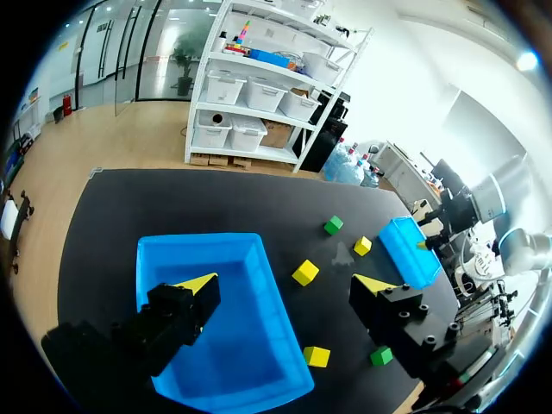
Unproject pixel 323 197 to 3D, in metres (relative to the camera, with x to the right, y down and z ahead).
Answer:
(0.111, -0.036, 0.505)

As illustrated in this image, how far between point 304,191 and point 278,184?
0.254 feet

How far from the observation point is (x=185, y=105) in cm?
211.1

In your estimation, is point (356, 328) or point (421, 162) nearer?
point (356, 328)

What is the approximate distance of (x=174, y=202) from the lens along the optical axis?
305 millimetres

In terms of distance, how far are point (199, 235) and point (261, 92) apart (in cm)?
130.7

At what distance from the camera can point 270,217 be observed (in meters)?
0.378

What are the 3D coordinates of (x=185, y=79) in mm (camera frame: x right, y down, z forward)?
(-1495, -1971, 1892)

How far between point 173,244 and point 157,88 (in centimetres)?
309.6

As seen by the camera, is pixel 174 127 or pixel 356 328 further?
pixel 174 127

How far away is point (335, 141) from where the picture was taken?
175.7 centimetres

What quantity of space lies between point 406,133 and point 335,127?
214.7 centimetres

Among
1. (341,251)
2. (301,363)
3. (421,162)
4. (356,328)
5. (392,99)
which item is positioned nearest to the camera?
(301,363)

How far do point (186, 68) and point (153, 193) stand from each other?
2788 millimetres

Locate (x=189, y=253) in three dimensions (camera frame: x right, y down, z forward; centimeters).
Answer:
(-13.1, 5.9, 22.2)

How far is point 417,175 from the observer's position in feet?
6.297

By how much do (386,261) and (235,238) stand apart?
41.9 centimetres

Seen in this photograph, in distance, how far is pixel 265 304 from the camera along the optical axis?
230 millimetres

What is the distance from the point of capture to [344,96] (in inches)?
59.93

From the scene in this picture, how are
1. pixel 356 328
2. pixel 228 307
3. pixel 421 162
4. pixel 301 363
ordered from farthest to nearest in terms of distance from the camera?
pixel 421 162 → pixel 356 328 → pixel 228 307 → pixel 301 363

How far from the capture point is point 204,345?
0.177 m

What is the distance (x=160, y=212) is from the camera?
279 millimetres

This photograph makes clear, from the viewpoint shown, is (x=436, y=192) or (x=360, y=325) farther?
(x=436, y=192)
